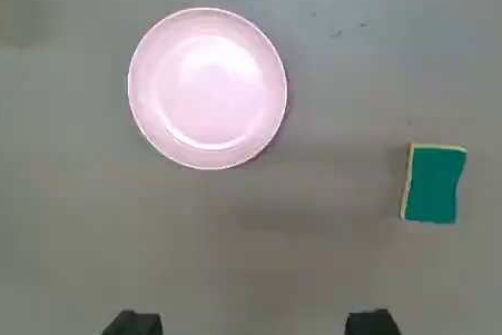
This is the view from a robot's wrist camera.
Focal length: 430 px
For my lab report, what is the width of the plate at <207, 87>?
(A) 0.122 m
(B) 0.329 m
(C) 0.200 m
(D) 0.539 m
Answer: C
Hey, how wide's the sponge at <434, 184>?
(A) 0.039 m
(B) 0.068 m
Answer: B
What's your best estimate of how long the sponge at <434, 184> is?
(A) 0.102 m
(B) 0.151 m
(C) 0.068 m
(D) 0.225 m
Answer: A
